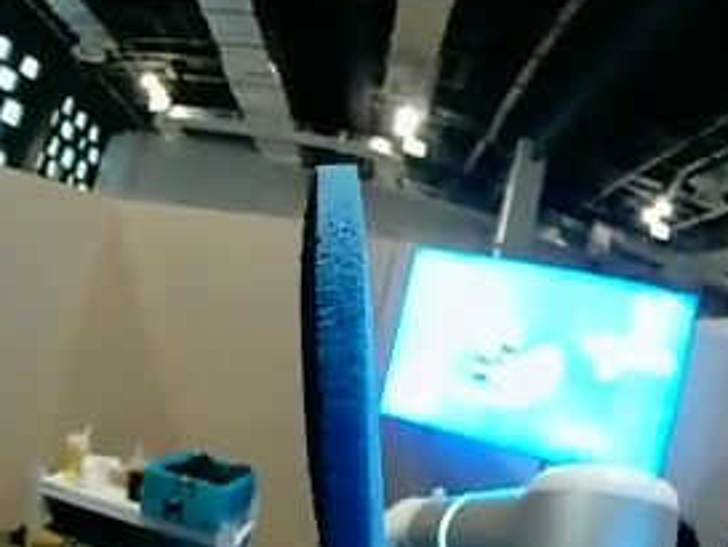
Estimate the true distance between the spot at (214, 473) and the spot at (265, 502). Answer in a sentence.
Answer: Going straight from the spot at (214, 473) to the spot at (265, 502) covers 0.51 m.
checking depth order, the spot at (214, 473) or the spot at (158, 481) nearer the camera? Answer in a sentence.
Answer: Of the spot at (214, 473) and the spot at (158, 481), the camera is closer to the spot at (158, 481).
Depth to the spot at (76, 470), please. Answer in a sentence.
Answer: The range from the camera to the spot at (76, 470) is 1.82 m.
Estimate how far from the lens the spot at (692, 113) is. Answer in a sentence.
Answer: The distance between the lens and the spot at (692, 113) is 4.83 m.
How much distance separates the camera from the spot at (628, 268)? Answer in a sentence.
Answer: The spot at (628, 268) appears at a camera distance of 6.88 m.
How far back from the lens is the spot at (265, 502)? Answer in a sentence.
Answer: The spot at (265, 502) sits 2.31 m from the camera.
